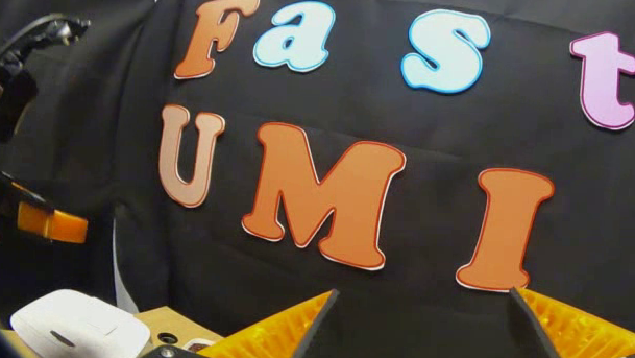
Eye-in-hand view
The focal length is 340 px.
[request] the depth at the spot at pixel column 430, row 140?
A) 106cm
B) 63cm
[reply] B) 63cm
[request] the depth at the spot at pixel column 154, row 134?
A) 52cm
B) 96cm
C) 28cm
[reply] B) 96cm
[request] the depth at the spot at pixel column 458, row 86?
A) 62cm
B) 29cm
[reply] A) 62cm
[request] the depth at the spot at pixel column 501, row 75?
A) 29cm
B) 58cm
[reply] B) 58cm
[request] the depth at the spot at pixel column 624, row 290?
A) 45cm
B) 80cm
[reply] A) 45cm
